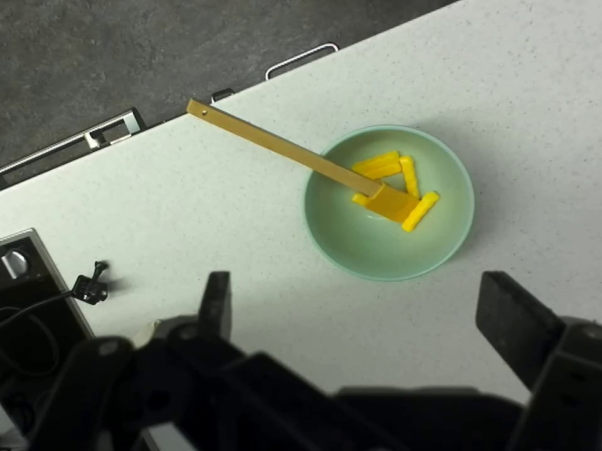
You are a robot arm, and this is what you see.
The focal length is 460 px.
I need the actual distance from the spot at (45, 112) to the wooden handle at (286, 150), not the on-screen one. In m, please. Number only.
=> 1.422
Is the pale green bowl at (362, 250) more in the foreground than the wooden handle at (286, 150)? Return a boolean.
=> false
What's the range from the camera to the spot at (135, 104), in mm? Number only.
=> 1432
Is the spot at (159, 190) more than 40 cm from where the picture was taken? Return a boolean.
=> true
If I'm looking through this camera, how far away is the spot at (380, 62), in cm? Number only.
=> 48.7
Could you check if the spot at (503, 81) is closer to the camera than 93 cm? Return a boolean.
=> true
